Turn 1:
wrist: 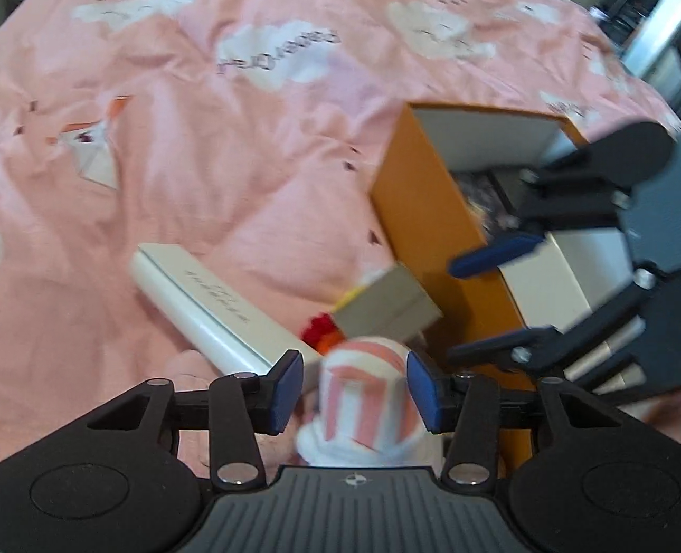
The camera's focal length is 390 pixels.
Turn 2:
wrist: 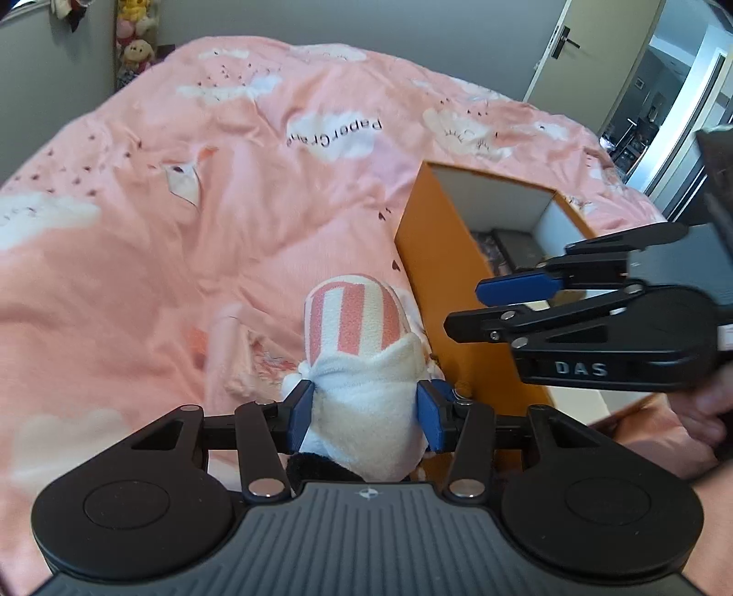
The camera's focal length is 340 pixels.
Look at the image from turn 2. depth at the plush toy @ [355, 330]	148 mm
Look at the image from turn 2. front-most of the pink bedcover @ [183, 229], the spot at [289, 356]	The spot at [289, 356]
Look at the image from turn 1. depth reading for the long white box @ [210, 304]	240 mm
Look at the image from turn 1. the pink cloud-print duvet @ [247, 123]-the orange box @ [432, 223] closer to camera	The orange box
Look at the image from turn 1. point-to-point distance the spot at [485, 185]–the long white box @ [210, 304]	293 mm
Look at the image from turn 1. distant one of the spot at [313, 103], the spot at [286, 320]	The spot at [313, 103]
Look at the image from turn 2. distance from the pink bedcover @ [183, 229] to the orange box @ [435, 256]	257 mm
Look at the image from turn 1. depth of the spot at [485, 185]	379 mm
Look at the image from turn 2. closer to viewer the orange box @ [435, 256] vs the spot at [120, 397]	The spot at [120, 397]
